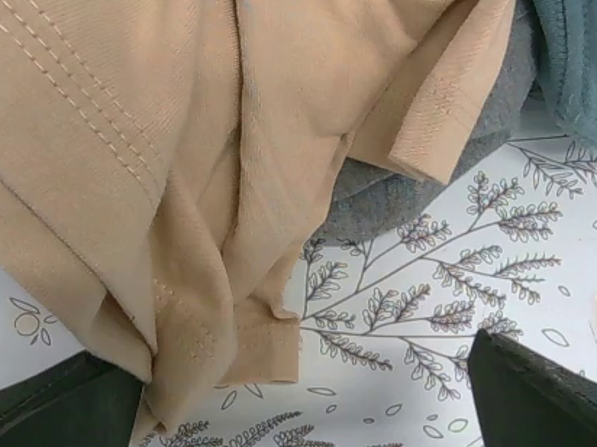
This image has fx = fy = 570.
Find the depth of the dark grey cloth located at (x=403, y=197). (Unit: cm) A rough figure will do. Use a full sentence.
Relative to the camera, the dark grey cloth located at (x=403, y=197) sits at a depth of 18 centimetres.

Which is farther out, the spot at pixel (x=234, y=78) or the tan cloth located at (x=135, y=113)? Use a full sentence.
Of the spot at pixel (x=234, y=78) and the tan cloth located at (x=135, y=113), the one farther from the camera is the spot at pixel (x=234, y=78).

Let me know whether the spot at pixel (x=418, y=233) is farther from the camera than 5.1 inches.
Yes.

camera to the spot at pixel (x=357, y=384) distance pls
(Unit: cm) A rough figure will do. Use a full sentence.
The spot at pixel (x=357, y=384) appears at a camera distance of 18 centimetres.

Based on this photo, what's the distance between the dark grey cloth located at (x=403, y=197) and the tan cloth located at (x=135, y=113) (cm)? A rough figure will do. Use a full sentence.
The Euclidean distance from the dark grey cloth located at (x=403, y=197) to the tan cloth located at (x=135, y=113) measures 11 centimetres.

